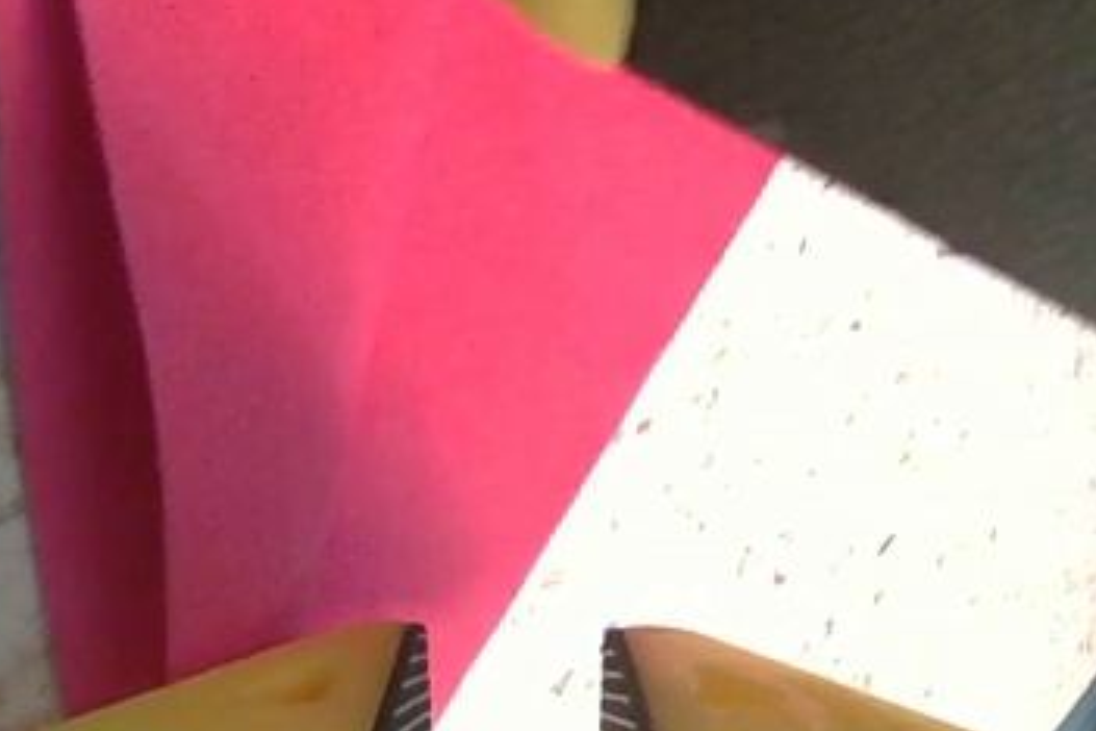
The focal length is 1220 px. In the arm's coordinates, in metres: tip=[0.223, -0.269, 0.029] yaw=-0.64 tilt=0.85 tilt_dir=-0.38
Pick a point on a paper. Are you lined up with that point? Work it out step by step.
Paper: at (413, 235)
Going straight down, the gripper lands at: (347, 581)
Error right in the picture ≈ 0.008 m
Error up in the picture ≈ 0.030 m
Picture right, in the arm's axes = (cos(yaw), sin(yaw)) = (cos(-0.64), sin(-0.64)) = (0.802, -0.597)
Picture up, in the arm's axes = (-sin(yaw), cos(yaw)) = (0.597, 0.802)
Move = error right × picture right + error up × picture up = 0.008 × (0.802, -0.597) + 0.030 × (0.597, 0.802) = (0.024, 0.019) m
New position = tip + move = (0.223, -0.269) + (0.024, 0.019) = (0.247, -0.250) m
Distance to move = √(0.024² + 0.019²) = 0.031 m
Lined up (within 0.02 m)? 0.031 ≥ 0.02, so no
